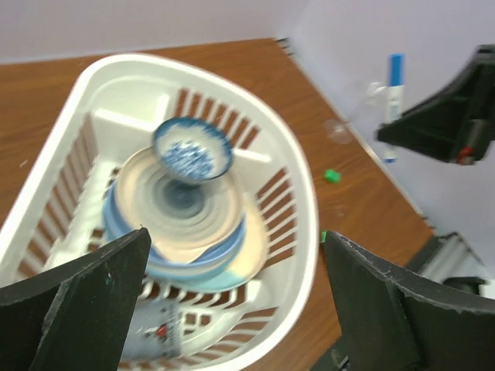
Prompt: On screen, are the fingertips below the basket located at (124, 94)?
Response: yep

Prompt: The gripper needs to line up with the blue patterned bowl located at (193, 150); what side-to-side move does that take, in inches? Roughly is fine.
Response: left by 3

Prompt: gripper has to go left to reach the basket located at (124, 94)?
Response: yep

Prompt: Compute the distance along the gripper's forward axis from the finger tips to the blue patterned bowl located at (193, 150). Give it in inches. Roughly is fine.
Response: 11

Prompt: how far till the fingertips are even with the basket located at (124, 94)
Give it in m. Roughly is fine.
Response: 0.32

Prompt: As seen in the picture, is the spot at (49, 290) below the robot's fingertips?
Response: yep

